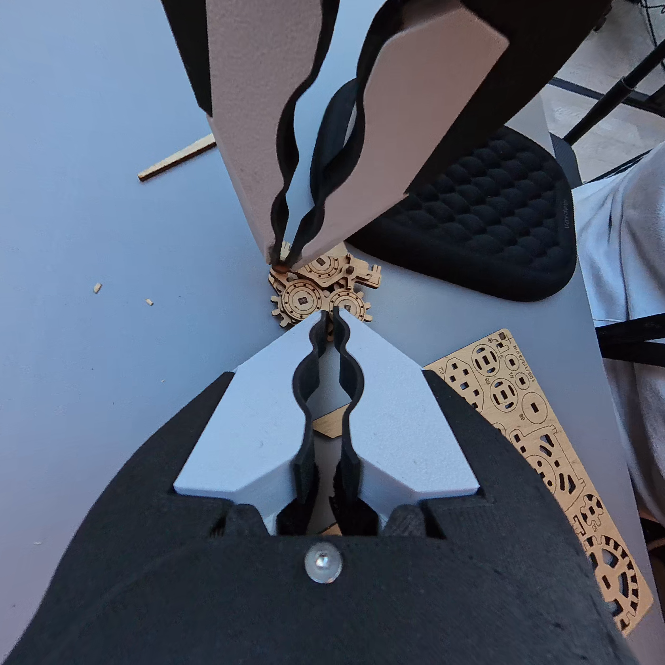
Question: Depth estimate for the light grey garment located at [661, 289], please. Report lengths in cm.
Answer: Around 21.7 cm.

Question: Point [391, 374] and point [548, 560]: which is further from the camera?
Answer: That would be point [391, 374].

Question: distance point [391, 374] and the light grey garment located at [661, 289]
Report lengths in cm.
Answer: approx 24.3 cm

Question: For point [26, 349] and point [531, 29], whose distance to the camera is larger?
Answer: Point [26, 349] is further away.

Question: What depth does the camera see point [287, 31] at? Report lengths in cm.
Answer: Estimated at 7.2 cm.

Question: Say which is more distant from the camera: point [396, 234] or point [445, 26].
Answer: Point [396, 234] is further.

